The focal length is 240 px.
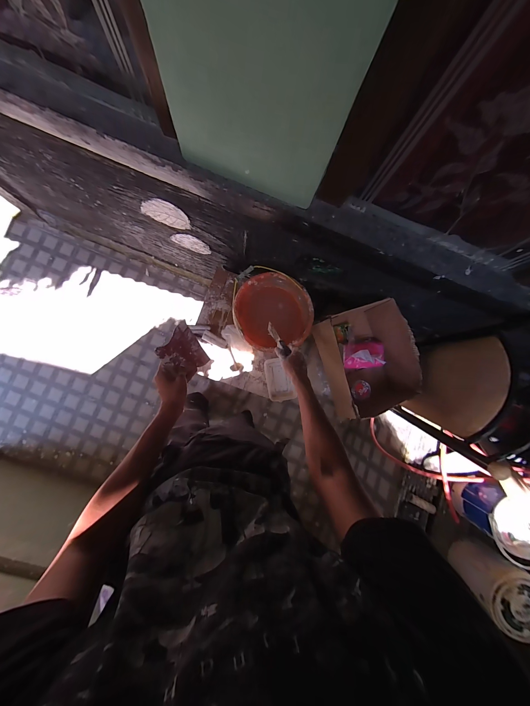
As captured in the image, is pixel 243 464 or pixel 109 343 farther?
pixel 109 343

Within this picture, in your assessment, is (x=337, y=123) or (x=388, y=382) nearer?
(x=337, y=123)

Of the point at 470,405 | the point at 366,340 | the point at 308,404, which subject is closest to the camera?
the point at 308,404

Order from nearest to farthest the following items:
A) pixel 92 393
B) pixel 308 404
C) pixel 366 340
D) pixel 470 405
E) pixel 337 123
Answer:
pixel 337 123 < pixel 308 404 < pixel 470 405 < pixel 366 340 < pixel 92 393

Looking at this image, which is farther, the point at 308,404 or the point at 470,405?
the point at 470,405

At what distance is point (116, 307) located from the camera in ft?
4.804

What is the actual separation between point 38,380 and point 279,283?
4.801 feet

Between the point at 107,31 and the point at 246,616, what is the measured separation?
820 mm

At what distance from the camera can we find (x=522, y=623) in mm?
685

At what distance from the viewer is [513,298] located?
0.627 metres

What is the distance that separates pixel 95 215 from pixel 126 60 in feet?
2.775

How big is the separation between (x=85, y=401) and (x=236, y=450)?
4.233ft

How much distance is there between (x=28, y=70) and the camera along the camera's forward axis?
0.524 m

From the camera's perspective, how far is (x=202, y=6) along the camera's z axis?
0.314 m

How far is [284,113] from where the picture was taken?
40.1cm

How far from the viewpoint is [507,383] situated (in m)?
0.627

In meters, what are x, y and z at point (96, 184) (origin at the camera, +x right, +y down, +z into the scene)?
(-0.555, -0.558, 0.806)

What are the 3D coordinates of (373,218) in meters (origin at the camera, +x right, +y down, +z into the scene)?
(0.260, -0.322, 0.586)

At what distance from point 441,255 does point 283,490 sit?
64.5 cm

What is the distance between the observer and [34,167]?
32.94 inches

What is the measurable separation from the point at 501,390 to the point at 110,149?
1.150 metres

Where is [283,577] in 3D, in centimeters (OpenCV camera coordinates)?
(1.9, 22.7, 24.7)

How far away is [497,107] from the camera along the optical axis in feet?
1.087
